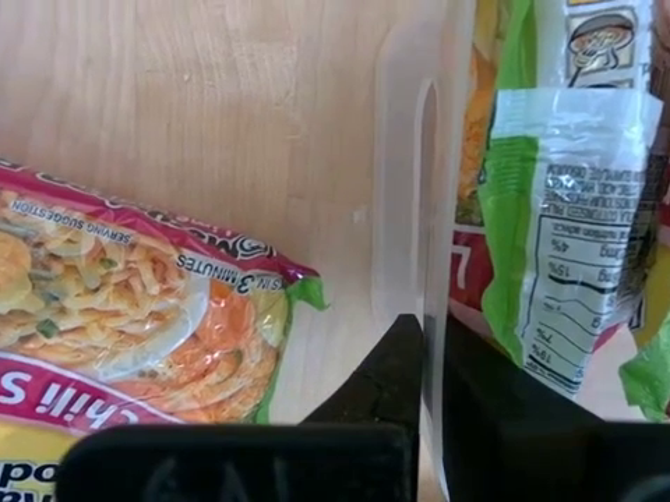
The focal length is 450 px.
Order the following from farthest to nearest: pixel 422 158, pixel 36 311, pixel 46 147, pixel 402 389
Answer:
pixel 422 158, pixel 46 147, pixel 36 311, pixel 402 389

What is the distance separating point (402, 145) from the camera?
0.523 feet

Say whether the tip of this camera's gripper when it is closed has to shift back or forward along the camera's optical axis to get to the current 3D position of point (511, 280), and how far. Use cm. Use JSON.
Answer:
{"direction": "back", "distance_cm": 2.2}

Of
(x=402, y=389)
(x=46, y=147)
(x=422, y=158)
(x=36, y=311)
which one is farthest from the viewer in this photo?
(x=422, y=158)

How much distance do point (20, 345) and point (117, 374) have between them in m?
0.023

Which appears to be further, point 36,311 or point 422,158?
point 422,158

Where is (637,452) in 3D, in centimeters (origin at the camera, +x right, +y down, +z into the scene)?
(2.3, 1.6, 3.3)

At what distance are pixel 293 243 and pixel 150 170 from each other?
1.99 inches

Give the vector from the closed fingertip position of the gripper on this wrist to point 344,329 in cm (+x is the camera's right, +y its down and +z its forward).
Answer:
(-1.6, 1.0, 6.3)

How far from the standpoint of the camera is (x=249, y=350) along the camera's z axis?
5.37 inches

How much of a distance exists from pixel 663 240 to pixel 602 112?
1.40 inches

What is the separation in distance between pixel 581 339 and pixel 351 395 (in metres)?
0.047

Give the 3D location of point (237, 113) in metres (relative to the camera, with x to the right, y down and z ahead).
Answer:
(-0.031, -0.044, 0.147)

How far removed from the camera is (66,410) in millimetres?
125

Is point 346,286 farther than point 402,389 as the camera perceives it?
Yes

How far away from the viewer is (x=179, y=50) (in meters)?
0.140

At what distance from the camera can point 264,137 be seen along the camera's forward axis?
150 mm

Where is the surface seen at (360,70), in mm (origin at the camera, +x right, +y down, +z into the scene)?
(9, -60, 151)

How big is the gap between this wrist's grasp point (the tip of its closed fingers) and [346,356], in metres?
0.070

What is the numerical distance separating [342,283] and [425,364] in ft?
0.274

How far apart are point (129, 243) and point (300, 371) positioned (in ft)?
0.257

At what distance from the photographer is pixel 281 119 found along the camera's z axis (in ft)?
0.492

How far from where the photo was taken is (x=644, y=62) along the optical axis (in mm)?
70

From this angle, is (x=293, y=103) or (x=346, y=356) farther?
(x=346, y=356)

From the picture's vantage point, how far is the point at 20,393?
0.396 feet

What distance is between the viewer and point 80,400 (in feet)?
0.410

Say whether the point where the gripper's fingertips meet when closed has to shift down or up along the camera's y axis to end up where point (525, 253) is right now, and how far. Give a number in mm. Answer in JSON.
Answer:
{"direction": "up", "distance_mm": 19}
